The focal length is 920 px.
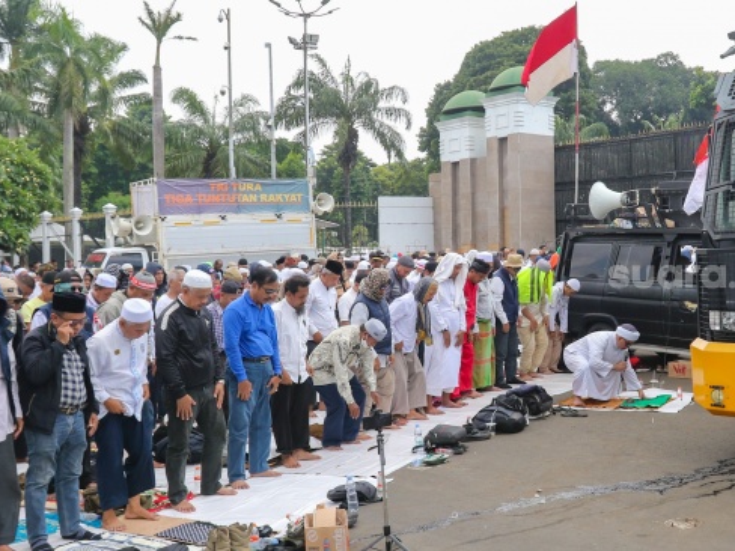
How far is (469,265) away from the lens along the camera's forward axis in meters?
12.2

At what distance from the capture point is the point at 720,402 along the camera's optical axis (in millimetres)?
7573

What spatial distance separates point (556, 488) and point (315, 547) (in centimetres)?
255

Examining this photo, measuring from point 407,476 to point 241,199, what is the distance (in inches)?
620

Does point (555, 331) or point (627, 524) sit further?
point (555, 331)

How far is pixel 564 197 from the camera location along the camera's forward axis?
87.8 feet

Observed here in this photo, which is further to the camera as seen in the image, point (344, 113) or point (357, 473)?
point (344, 113)

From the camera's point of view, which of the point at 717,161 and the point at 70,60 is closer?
the point at 717,161

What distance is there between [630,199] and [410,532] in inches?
511

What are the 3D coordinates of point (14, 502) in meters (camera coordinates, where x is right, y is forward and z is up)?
(-2.29, 5.98, -1.47)

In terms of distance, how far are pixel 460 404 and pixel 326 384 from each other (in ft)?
10.3

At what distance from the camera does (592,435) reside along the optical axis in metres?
9.64

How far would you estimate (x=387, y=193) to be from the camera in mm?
59608

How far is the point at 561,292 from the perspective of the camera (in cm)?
1373

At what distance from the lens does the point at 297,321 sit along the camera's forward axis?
8690mm

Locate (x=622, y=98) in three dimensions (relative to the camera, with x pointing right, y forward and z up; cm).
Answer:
(2020, 7331, 1400)

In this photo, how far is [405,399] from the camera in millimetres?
10457

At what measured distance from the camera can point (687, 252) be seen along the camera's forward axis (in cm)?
1226

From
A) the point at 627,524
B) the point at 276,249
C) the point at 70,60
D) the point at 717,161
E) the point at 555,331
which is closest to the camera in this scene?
the point at 627,524

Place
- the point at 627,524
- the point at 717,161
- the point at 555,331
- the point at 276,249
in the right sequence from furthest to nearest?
the point at 276,249 > the point at 555,331 > the point at 717,161 > the point at 627,524

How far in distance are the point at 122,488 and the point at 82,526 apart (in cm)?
41

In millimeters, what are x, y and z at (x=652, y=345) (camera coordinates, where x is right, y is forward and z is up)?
(4041, 13123, -992)

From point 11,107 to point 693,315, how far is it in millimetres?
27740
